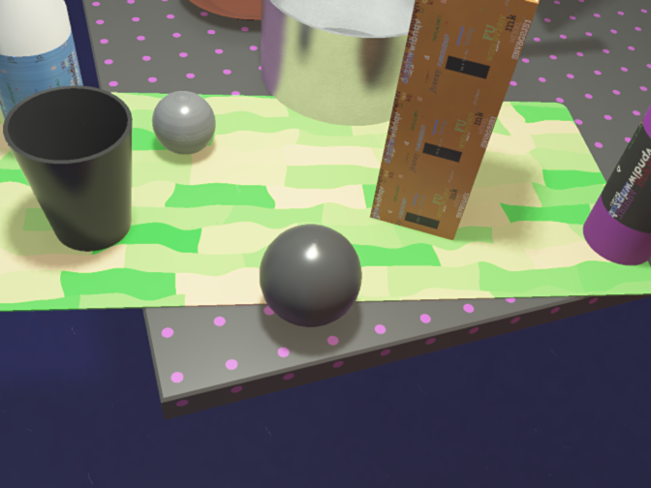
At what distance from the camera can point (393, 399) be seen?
1.39m

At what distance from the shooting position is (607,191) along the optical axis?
0.52 m

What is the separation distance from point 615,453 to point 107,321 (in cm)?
109.3

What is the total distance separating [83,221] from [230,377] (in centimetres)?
15.0

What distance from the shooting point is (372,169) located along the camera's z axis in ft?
1.94

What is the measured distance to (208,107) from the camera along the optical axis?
0.56 m

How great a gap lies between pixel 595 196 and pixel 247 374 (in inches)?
13.92

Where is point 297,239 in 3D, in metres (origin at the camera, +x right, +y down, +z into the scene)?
(-0.018, -0.003, 0.436)

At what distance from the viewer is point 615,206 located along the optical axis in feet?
1.69

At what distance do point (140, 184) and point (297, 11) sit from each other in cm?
27.1

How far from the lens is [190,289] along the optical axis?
0.49 meters

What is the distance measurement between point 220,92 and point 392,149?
226 mm

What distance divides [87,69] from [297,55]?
162.7 cm

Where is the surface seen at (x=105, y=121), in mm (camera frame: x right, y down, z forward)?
(-158, -88, 485)

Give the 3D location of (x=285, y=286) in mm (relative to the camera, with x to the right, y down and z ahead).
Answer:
(-26, 27, 430)

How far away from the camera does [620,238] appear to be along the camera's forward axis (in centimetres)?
52.6

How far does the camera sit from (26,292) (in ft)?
1.55

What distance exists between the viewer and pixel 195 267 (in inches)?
19.71
